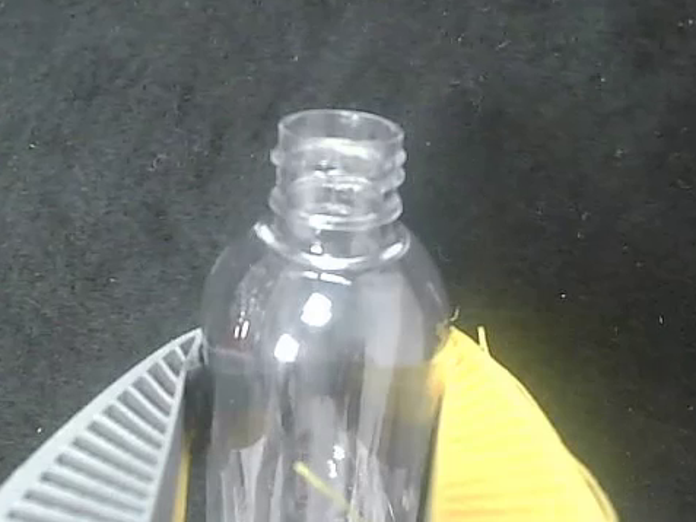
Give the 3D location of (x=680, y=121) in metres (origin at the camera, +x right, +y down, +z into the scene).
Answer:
(0.079, -0.033, 0.165)

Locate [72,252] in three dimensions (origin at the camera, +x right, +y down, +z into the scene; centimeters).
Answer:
(-7.7, -0.2, 18.1)

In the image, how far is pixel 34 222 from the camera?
0.18 metres

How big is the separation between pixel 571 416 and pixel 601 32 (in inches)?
3.83

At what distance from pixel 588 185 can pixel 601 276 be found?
2.3cm

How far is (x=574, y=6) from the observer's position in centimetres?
16.2

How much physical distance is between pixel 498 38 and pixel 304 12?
4.8 cm

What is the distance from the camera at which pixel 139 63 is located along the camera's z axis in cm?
17.1

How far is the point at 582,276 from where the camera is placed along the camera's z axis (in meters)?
0.17

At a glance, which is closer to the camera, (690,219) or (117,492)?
(117,492)

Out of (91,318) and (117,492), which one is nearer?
(117,492)

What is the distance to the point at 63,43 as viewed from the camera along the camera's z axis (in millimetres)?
171

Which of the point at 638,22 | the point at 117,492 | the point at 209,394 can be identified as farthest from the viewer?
the point at 638,22

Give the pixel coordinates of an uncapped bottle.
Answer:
(336, 200)

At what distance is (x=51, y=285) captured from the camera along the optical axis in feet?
0.60

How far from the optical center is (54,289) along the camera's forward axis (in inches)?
7.23

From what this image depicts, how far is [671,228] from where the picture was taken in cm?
17.0
